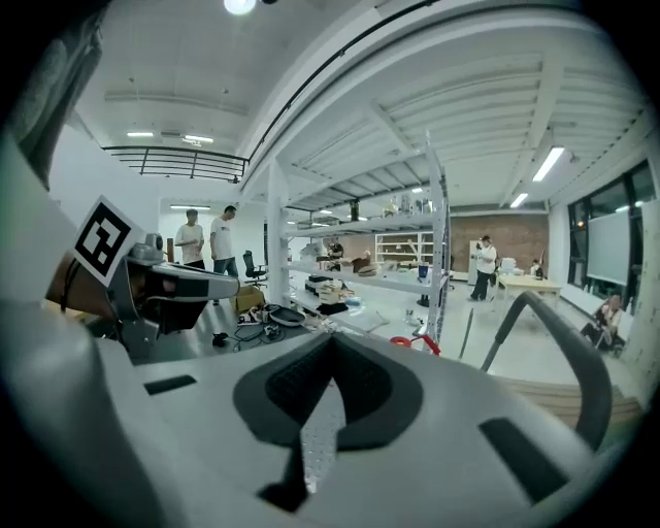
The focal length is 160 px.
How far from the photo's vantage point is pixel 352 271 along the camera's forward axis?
1325 millimetres

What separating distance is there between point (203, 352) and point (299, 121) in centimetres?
272.3

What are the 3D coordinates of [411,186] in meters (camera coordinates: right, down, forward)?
(0.773, -0.708, 1.332)

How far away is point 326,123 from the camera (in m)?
1.384

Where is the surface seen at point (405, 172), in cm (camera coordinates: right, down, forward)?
(59.6, -70.0, 109.7)

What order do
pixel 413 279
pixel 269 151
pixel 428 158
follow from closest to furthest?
pixel 428 158 → pixel 413 279 → pixel 269 151

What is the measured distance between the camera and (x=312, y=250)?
2.015 m

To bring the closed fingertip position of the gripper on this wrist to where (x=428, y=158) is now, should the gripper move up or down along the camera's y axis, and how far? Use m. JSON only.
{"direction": "up", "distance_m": 0.647}

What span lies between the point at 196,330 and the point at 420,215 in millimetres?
2541

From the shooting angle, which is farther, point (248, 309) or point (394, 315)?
point (248, 309)

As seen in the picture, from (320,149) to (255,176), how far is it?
4.967 feet

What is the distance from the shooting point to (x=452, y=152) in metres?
1.851

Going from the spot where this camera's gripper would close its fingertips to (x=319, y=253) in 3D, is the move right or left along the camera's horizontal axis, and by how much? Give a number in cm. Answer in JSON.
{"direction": "left", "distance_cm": 16.2}

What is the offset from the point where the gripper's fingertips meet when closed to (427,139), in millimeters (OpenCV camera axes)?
(578, -769, 602)

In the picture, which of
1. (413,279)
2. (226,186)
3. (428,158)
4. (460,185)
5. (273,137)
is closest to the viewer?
(428,158)

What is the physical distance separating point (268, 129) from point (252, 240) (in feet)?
12.927

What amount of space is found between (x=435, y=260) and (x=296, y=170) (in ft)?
9.782

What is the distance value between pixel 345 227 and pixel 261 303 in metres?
1.749

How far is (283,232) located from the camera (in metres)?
2.191

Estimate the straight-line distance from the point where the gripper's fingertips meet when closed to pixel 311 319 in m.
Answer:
2.148

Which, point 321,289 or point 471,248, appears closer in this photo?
point 321,289

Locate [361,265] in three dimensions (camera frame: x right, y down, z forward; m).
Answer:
(0.259, 0.056, 1.358)

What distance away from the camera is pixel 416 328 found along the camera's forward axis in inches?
43.46

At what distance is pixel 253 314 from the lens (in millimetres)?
1866

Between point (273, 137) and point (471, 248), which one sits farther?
point (471, 248)

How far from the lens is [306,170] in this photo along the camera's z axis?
2959 mm

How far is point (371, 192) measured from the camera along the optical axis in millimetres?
1624
